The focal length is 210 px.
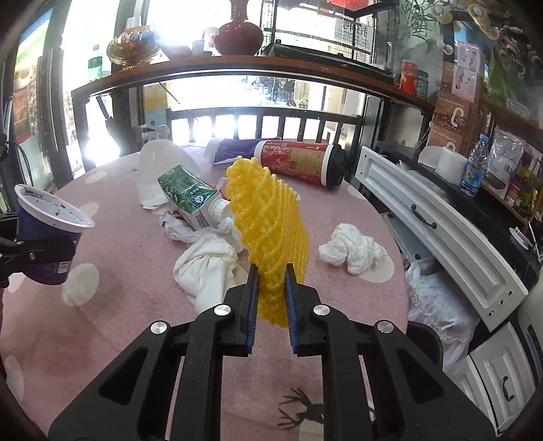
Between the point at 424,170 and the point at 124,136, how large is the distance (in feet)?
4.345

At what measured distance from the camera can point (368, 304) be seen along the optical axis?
192 mm

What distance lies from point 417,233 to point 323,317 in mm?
608

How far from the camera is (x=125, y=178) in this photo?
0.391 metres

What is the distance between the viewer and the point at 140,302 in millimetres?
170

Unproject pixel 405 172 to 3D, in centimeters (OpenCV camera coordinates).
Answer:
(42.5, -15.3, 56.0)

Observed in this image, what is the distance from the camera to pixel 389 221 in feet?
2.613

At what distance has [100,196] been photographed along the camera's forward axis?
32.5 cm

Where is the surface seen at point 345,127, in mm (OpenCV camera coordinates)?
(519, -663, 1331)

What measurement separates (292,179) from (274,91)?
99.7 centimetres

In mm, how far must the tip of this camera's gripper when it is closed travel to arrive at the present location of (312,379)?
96

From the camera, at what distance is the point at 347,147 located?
139.4 cm

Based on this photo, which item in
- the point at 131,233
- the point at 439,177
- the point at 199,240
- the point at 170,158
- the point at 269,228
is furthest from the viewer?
the point at 439,177

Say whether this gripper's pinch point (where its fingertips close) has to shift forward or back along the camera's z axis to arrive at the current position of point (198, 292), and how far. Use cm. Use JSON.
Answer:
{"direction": "forward", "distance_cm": 4.7}

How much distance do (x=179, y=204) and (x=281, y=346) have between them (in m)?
0.189

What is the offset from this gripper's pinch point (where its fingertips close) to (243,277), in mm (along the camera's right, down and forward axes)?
(-31, 25, 84)

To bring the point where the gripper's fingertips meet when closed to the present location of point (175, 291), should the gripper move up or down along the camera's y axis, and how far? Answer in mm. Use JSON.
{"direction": "down", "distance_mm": 37}

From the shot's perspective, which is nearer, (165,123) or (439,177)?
(439,177)

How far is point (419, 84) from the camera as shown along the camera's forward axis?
2.035ft

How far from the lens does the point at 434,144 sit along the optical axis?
0.666m

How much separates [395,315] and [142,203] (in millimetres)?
400

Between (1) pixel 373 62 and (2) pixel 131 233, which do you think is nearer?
(2) pixel 131 233

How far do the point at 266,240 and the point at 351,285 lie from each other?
155 millimetres

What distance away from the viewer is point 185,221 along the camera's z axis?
0.242 m

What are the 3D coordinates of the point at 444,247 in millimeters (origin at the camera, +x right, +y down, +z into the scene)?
(464, 75, 419)

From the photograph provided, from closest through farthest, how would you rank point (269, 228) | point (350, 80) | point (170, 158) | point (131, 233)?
point (269, 228)
point (131, 233)
point (170, 158)
point (350, 80)

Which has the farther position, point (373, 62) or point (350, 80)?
point (373, 62)
